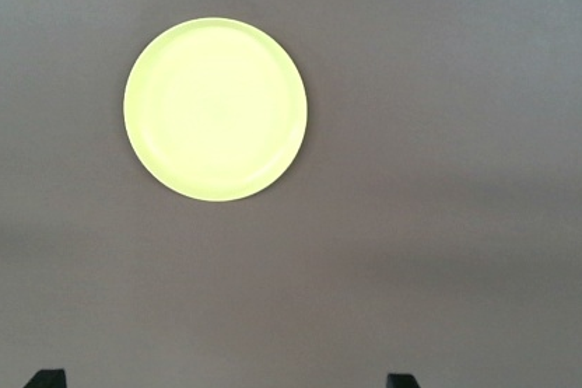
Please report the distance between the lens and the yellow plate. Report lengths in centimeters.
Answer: 55.8 cm from the camera.
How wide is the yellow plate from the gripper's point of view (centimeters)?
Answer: Maybe 18.5 cm.
